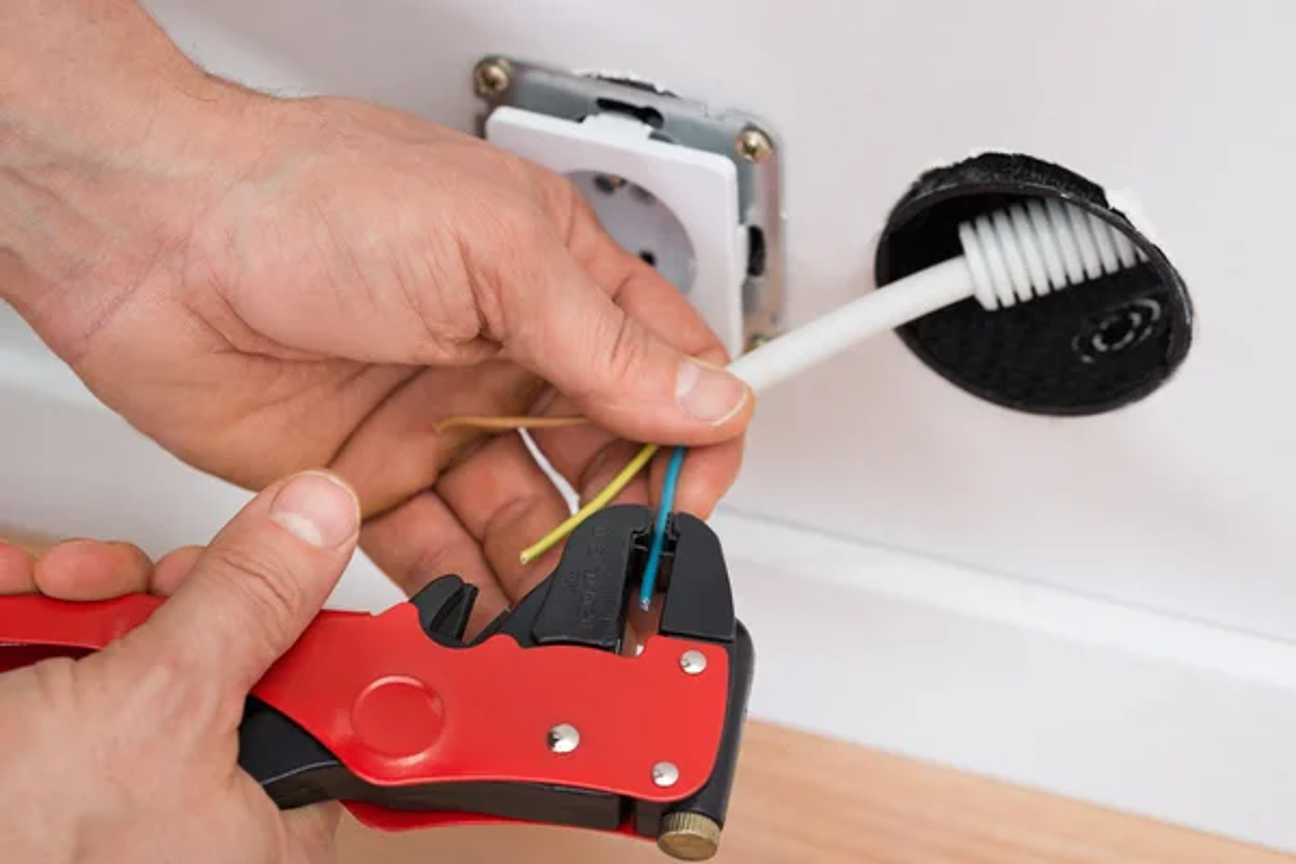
Q1. So is the white electrical cable at 979,275 further from the camera than 70 cm, would you say? Yes or no?
A1. no

Q2. What distance separates the blue wire at 662,528 from the yellow green wire at 592,504 (cm)?
A2. ~3.1 cm

Q3. From the viewpoint of this shot, is the yellow green wire at 592,504 under 110 cm away? Yes or no?
A3. yes

Q4. From this vantage point, how far off is the brown wire at 510,422 (cm)?
A4. It's 53.9 cm away.

Q5. Compute the depth of the wall outlet box at 657,182 in camera coordinates. Use cm.
A5. It's roughly 52.5 cm from the lens.

Q6. What is the true 3D distance from the brown wire at 510,422 to the white electrical cable at 979,275 (cm)?
A6. approx 10.7 cm

Q7. Which has more distance from the camera: the spot at 832,173 or the spot at 48,471?
A7. The more distant is the spot at 48,471.

Q8. What's the depth of the blue wire at 662,528 in this frame (cm)?
A8. Somewhere near 49.5 cm.

